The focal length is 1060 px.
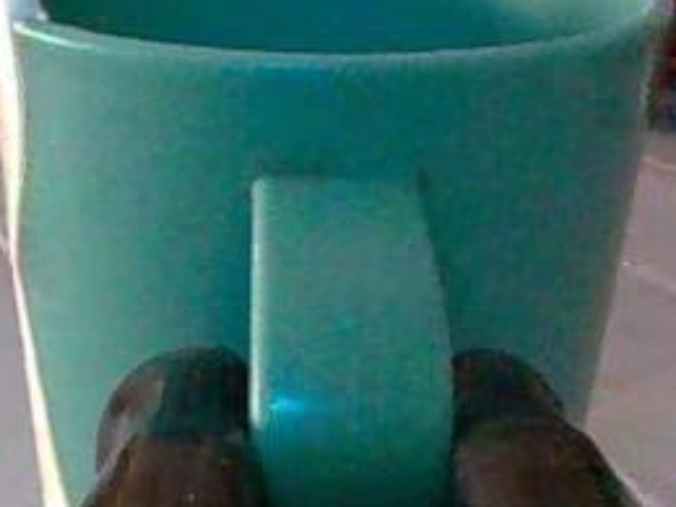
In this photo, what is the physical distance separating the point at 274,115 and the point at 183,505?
0.042 meters

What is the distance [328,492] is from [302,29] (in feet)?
0.407

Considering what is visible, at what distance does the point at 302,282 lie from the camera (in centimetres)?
8.6

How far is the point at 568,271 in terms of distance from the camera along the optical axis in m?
0.125

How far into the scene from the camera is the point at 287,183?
0.323ft

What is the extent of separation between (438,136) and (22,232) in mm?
53

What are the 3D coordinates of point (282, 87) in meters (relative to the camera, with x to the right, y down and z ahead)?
(-0.005, -0.015, 0.097)

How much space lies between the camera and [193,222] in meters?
0.103

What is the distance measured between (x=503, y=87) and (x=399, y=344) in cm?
3.3

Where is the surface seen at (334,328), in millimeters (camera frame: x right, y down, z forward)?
(0, 6, 82)

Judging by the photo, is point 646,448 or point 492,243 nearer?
point 492,243

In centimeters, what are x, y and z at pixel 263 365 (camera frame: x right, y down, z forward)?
(-0.6, 0.8, 7.9)

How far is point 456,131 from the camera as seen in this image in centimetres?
10.2

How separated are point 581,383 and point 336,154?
0.058m

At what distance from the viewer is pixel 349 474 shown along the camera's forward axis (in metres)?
0.076

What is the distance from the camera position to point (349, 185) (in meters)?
0.099

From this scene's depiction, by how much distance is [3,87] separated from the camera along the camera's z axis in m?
0.118

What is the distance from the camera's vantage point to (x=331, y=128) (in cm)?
9.8

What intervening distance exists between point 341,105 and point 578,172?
32 millimetres
